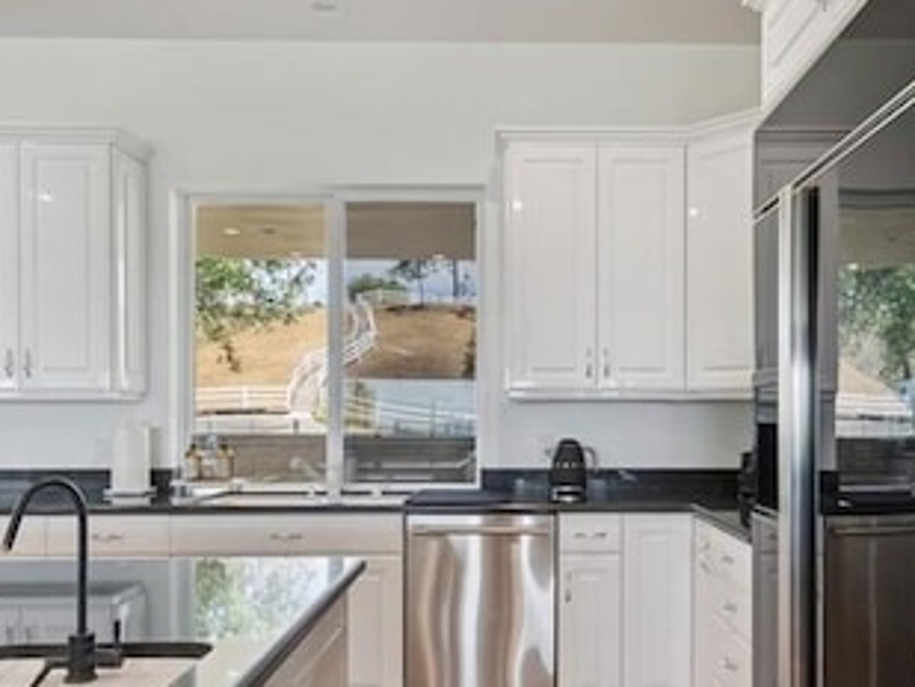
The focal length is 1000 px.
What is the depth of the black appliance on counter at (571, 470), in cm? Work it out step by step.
Edge pixels: (569, 437), (566, 503)
Real size ≈ 28.4 cm
Size in pixels = √((569 − 566)² + (503 − 437)²) = 66 px
Distance = focal length × real size ÷ size in pixels = 1000 × 28.4 ÷ 66 = 430.3 cm
